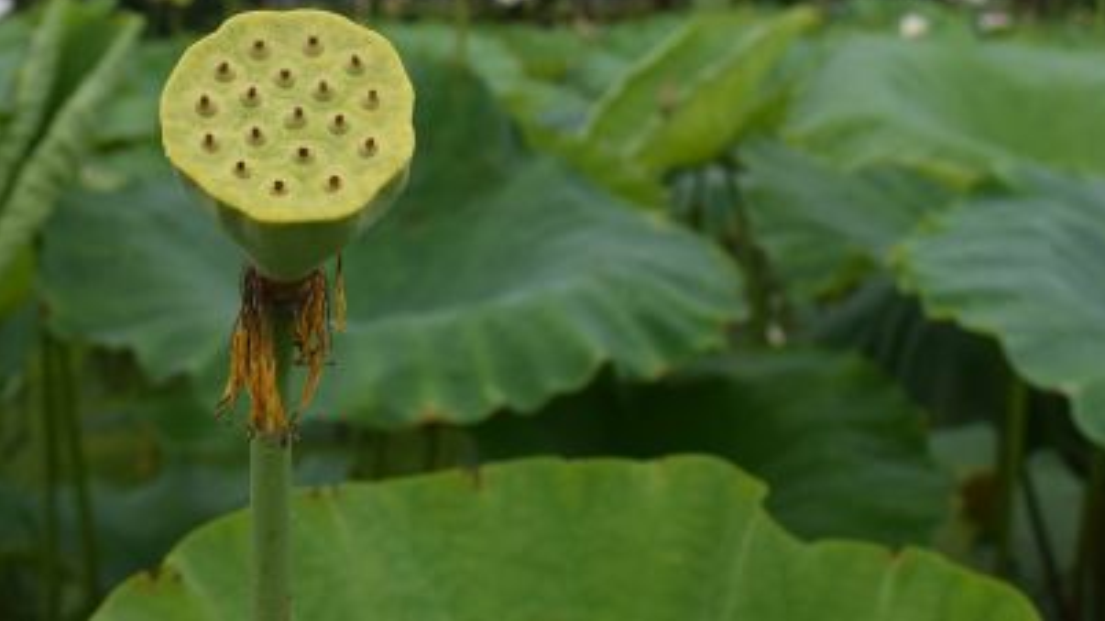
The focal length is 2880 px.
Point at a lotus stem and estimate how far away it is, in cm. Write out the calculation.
Location: (78, 473)
Edge pixels: (59, 344), (94, 603)
Apparent span = √((94 - 59)² + (603 - 344)²) = 261 px
Actual span ≈ 20.3 cm
Distance = focal length × actual span / apparent span = 2880 × 20.3 / 261 = 224.0 cm
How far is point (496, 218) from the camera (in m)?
2.279
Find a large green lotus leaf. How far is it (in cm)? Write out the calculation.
Location: (419, 281)
Edge pixels: (45, 276), (738, 281)
Apparent span = √((738 - 45)² + (281 - 276)²) = 693 px
Actual span ≈ 51.1 cm
Distance = focal length × actual span / apparent span = 2880 × 51.1 / 693 = 212.4 cm
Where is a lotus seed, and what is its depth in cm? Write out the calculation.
Location: (298, 133)
Edge pixels: (254, 12), (331, 256)
Apparent span = √((331 - 254)² + (256 - 12)²) = 256 px
Actual span ≈ 10.5 cm
Distance = focal length × actual span / apparent span = 2880 × 10.5 / 256 = 118.1 cm
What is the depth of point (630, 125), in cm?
258.5
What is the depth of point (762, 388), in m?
2.210
